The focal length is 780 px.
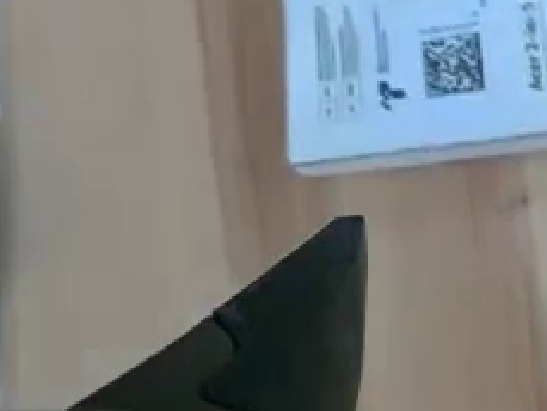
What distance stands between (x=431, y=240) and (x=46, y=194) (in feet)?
0.335

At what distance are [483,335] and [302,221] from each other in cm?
4.9

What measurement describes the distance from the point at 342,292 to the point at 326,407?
0.039 feet

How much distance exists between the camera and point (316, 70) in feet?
0.564

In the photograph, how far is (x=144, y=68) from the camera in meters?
0.208

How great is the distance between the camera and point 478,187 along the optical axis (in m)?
0.167

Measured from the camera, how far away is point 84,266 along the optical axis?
0.678 feet

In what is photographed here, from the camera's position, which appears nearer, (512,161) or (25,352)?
(512,161)

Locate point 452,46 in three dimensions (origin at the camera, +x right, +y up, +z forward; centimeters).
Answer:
(3.8, 3.4, 16.0)

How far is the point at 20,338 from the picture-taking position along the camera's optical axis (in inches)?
8.33

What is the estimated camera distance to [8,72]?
8.88 inches

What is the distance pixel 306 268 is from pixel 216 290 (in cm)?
10.5

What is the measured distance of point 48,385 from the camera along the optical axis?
0.677ft

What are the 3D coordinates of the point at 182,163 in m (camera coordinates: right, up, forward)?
(-0.021, 0.011, 0.199)

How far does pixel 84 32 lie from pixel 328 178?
0.269ft

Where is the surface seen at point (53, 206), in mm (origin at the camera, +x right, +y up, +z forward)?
(-54, 0, 213)

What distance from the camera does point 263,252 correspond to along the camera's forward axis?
18.7cm

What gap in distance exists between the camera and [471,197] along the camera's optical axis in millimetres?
167

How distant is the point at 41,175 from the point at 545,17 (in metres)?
0.134
